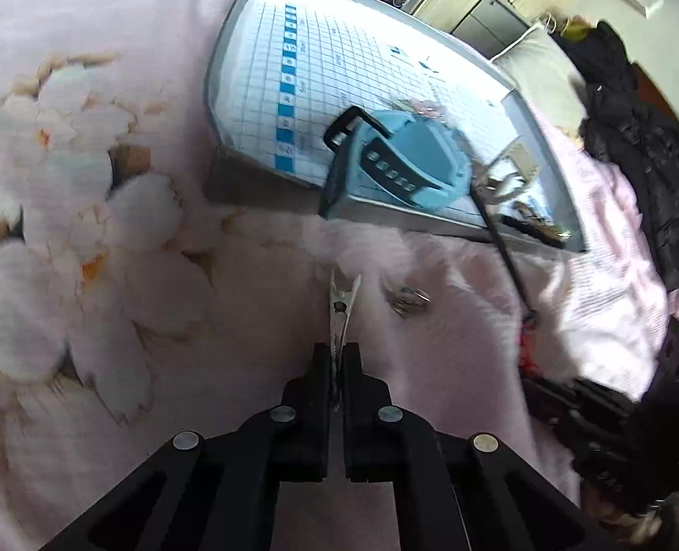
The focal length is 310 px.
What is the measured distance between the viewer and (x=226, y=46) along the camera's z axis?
0.127m

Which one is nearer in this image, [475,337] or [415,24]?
[475,337]

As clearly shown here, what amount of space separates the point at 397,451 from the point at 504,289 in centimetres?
11.7

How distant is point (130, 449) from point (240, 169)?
0.340ft

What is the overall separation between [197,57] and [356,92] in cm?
10.8

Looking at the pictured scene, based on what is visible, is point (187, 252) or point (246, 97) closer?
point (187, 252)

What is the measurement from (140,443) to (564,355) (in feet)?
0.913

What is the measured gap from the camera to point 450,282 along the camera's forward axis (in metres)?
0.152

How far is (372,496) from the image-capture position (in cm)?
9.1

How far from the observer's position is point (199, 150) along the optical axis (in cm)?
12.1

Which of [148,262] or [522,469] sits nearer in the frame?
[522,469]

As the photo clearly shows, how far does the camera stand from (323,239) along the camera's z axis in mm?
141

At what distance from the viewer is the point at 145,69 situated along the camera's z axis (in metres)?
0.118

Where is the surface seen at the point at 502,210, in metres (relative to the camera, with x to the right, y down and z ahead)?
(0.134, -0.053, 0.228)

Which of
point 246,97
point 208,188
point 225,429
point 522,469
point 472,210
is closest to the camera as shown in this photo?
point 522,469

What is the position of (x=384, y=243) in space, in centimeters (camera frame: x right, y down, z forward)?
(2.3, -1.6, 15.6)

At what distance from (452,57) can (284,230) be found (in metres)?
0.316

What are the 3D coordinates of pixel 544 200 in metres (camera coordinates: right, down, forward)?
(0.233, -0.085, 0.292)

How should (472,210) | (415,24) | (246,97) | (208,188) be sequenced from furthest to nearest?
1. (415,24)
2. (472,210)
3. (246,97)
4. (208,188)

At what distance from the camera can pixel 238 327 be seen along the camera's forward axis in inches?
4.23

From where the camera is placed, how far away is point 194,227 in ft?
0.368

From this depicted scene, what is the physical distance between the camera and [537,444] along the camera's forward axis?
143 mm

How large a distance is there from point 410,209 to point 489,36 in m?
1.192
